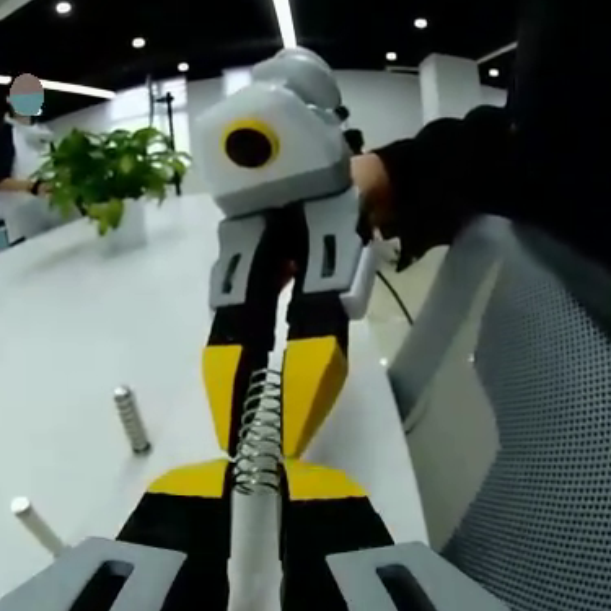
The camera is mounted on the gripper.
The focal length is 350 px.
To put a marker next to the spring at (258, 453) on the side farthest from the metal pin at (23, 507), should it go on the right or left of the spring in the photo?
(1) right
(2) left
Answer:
1
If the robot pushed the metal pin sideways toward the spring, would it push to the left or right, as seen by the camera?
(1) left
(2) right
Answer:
2
